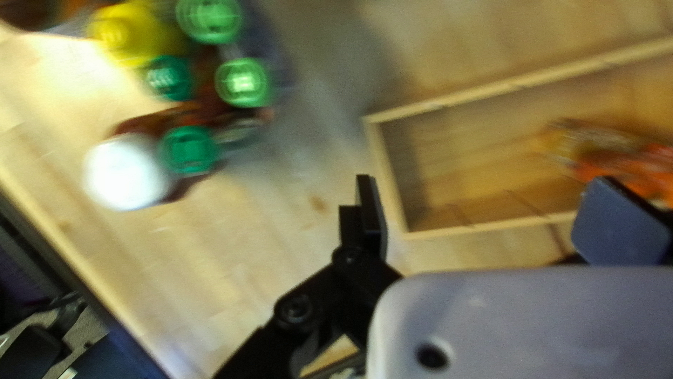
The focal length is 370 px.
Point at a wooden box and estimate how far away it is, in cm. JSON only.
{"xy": [468, 180], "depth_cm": 39.3}
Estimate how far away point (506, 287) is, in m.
0.09
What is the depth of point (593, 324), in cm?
7.3
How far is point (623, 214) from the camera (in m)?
0.13
